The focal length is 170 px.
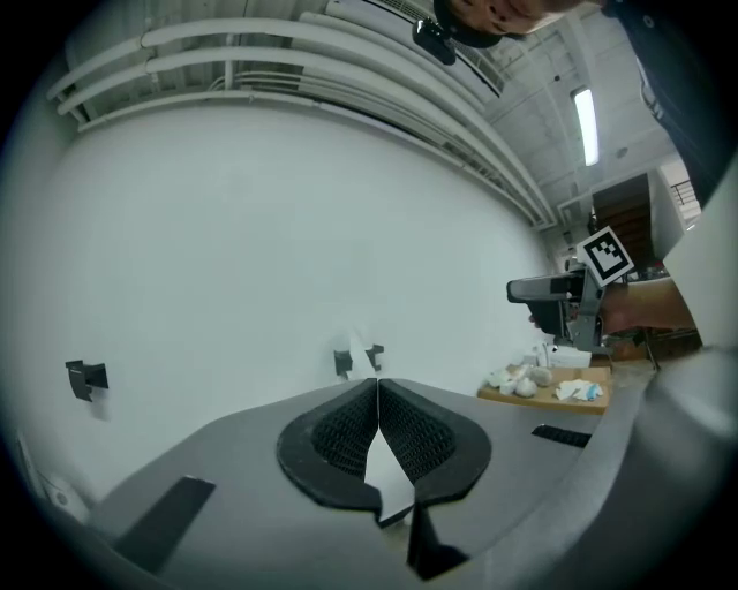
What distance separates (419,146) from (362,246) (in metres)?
1.25

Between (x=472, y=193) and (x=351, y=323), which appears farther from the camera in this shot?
(x=472, y=193)

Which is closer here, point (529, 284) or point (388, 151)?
point (529, 284)

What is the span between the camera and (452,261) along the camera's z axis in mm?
1066

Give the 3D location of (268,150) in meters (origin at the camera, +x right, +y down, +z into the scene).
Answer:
(-0.505, -0.705, 0.633)

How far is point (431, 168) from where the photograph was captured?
1.22 m

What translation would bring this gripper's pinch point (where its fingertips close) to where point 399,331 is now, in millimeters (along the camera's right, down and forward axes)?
(121, 118, 670)

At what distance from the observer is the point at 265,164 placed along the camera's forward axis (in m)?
0.62

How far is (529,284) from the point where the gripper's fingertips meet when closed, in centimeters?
22.8

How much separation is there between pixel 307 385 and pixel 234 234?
24.30 inches

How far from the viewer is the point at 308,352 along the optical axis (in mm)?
587

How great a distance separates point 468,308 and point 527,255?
200.5 centimetres

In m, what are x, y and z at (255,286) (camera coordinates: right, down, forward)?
(-0.406, -0.027, 0.544)

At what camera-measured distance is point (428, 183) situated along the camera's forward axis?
1.14 meters

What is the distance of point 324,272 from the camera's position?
672 millimetres

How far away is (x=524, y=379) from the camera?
79.8 centimetres

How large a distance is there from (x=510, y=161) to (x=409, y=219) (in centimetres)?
147.9

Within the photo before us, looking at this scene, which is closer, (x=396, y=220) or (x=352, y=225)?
(x=352, y=225)

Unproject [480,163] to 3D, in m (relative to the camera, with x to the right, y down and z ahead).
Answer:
(1.121, -1.352, 1.366)

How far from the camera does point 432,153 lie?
1.31m

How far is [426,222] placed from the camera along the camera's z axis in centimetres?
101.8

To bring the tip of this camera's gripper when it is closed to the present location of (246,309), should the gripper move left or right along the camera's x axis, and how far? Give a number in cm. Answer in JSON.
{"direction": "left", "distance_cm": 43.3}

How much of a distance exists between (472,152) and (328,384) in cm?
211.9

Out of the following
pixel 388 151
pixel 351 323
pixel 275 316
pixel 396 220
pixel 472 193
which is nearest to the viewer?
pixel 275 316

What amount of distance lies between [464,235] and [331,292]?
1107 millimetres

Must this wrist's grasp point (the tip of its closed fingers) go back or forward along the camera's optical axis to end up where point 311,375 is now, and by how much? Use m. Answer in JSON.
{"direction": "forward", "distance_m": 0.464}

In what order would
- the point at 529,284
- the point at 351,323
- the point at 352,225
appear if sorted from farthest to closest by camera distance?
the point at 352,225, the point at 351,323, the point at 529,284
